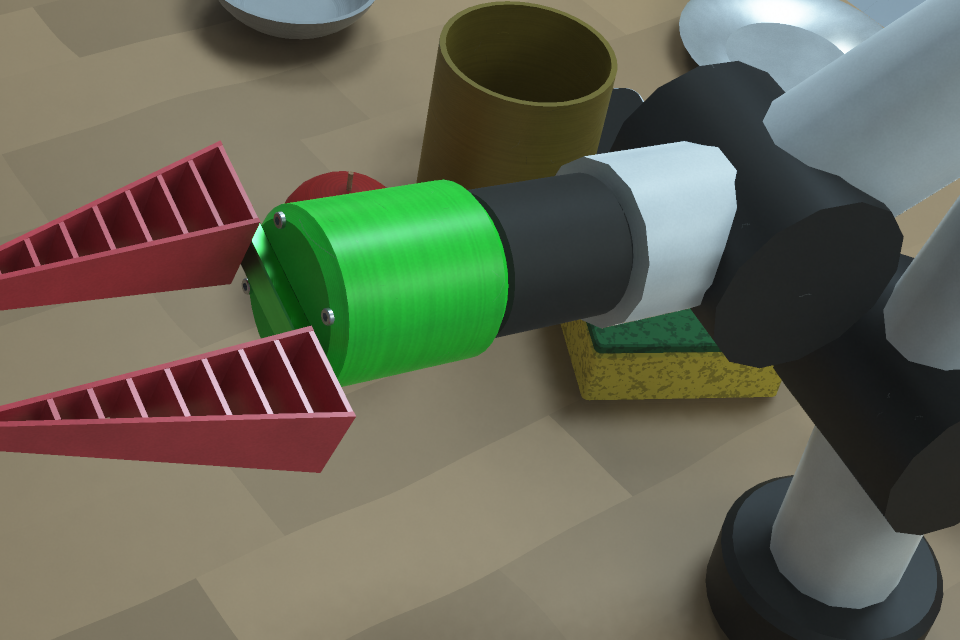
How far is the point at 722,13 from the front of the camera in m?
1.065

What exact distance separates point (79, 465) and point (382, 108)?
12.16 inches

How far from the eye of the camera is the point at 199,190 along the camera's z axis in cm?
48.6

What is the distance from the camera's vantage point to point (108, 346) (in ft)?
2.595

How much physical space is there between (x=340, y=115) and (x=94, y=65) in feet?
0.456

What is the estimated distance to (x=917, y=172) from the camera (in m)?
0.556

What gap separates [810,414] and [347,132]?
14.62 inches

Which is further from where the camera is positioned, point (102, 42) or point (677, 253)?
point (102, 42)

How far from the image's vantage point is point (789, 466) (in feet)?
2.630

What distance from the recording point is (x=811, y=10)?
1084mm

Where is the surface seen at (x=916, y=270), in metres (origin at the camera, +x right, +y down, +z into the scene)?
(0.159, -0.018, 0.621)

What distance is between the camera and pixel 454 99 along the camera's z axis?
2.679ft

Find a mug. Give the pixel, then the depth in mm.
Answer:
[521, 68], 886 mm

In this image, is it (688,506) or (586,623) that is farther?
(688,506)

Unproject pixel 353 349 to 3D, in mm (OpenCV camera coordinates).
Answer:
(-35, 8, 478)

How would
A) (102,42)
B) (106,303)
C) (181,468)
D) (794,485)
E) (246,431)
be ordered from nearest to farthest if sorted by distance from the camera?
1. (246,431)
2. (794,485)
3. (181,468)
4. (106,303)
5. (102,42)

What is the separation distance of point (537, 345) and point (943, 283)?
0.879 feet

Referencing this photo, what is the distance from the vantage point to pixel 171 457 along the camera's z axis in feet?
1.499
